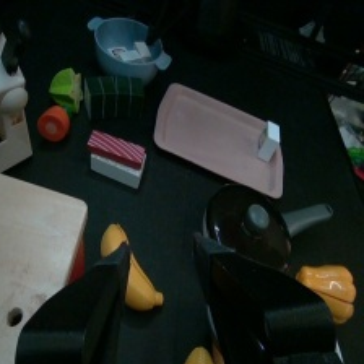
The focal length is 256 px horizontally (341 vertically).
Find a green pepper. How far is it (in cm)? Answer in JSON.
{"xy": [65, 86], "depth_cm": 38.9}
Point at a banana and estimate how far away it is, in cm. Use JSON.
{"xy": [137, 275], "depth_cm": 26.8}
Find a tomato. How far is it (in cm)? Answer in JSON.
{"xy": [54, 122], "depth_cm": 34.8}
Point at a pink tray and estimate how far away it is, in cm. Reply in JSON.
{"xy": [208, 132], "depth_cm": 44.8}
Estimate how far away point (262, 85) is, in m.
0.569
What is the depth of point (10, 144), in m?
0.304
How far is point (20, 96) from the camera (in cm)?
27.4
